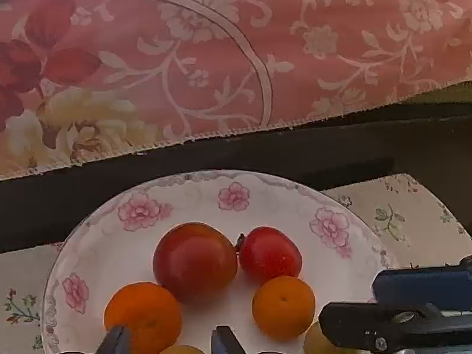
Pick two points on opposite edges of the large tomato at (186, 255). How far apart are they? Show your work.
Actual size ≈ 4.1 cm
Edges: (163, 237), (226, 287)
Size in the image = √((226 - 163)² + (287 - 237)²) = 80 px
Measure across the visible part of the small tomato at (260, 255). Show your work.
Actual size ≈ 3.1 cm
Edges: (239, 260), (297, 248)
Size in the image = √((297 - 239)² + (260 - 248)²) = 59 px
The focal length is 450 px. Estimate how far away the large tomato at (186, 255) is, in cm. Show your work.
Depth = focal length · actual size / size in the image = 450 · 4.1 / 80 = 23.1 cm
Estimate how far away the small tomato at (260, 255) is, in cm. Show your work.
Depth = focal length · actual size / size in the image = 450 · 3.1 / 59 = 23.6 cm
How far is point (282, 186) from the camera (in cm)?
26.3
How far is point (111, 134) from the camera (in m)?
0.244
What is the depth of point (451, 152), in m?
0.335
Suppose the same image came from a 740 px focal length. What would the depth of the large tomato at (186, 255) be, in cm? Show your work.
Depth = focal length · actual size / size in the image = 740 · 4.1 / 80 = 37.9 cm
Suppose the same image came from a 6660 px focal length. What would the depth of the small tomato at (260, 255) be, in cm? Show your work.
Depth = focal length · actual size / size in the image = 6660 · 3.1 / 59 = 349.9 cm
